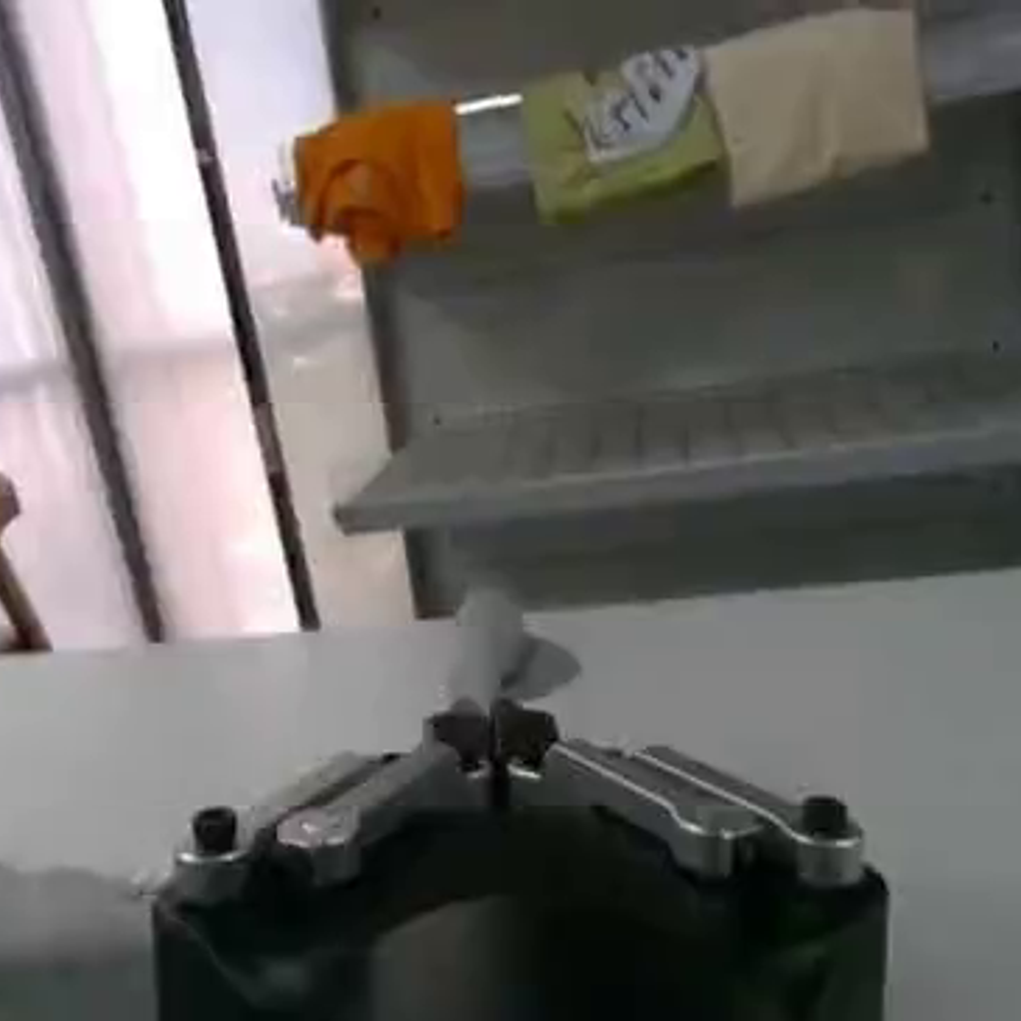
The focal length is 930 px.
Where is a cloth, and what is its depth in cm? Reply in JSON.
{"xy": [812, 85], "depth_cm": 89.5}
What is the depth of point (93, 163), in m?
1.72
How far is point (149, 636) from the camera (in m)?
1.98
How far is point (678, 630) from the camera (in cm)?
47.1
